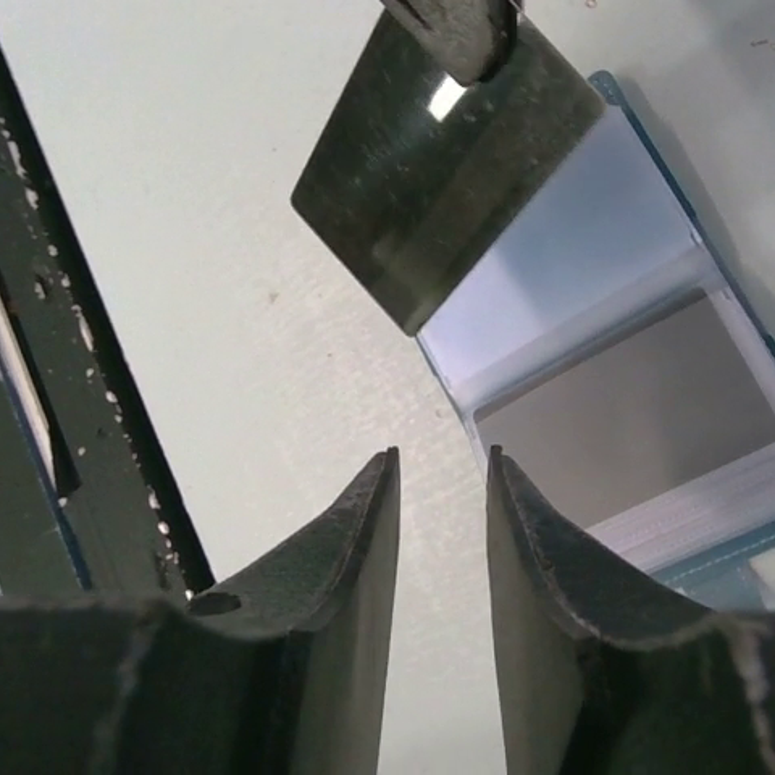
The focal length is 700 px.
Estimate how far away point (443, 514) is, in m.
0.26
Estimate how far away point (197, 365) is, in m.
0.31
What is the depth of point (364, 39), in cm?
26.7
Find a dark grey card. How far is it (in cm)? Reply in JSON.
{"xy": [649, 412], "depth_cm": 20.8}
